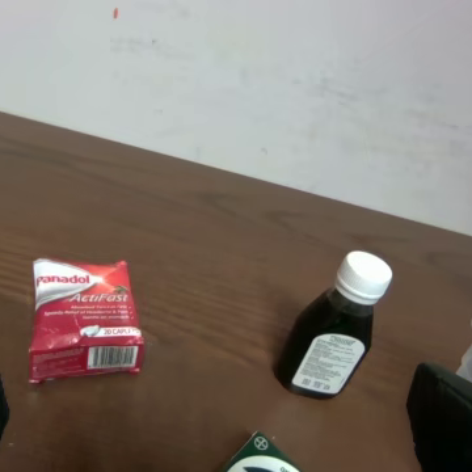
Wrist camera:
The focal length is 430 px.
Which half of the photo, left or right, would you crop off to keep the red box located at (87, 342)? right
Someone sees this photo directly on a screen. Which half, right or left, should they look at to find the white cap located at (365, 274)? right
